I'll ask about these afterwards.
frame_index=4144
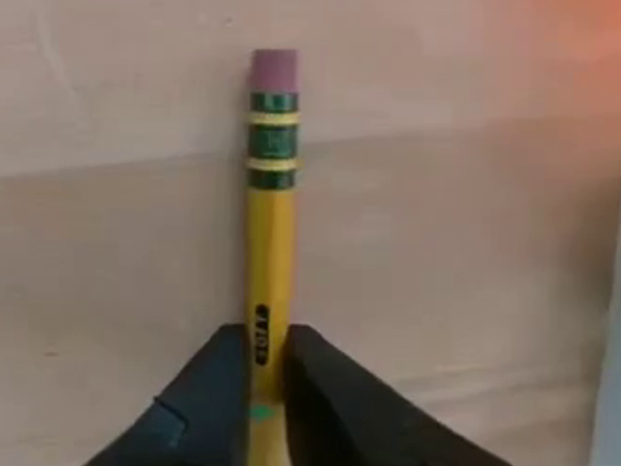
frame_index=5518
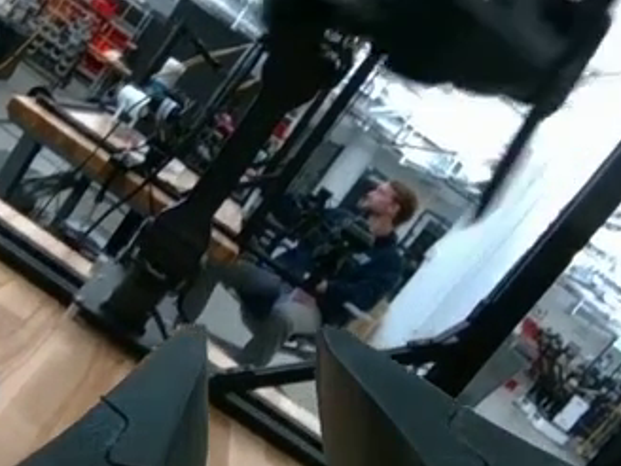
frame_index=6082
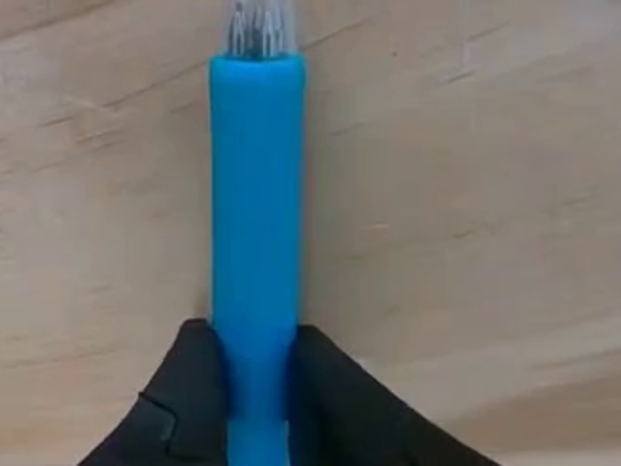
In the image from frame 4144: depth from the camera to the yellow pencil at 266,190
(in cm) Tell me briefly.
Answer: Estimated at 9.1 cm.
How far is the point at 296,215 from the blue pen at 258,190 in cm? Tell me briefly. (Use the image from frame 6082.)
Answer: The distance is about 0.8 cm.
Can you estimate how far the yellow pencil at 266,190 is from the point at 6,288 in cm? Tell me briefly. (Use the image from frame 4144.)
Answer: approx 4.2 cm
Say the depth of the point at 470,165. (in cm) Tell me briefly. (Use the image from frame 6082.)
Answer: About 9.1 cm from the camera.
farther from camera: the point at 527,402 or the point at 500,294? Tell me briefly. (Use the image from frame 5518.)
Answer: The point at 527,402 is the more distant one.
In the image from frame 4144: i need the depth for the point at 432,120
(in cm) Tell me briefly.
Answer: Close to 9.8 cm.
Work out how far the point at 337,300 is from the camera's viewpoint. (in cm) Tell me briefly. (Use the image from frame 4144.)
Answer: I'd estimate 10.3 cm.
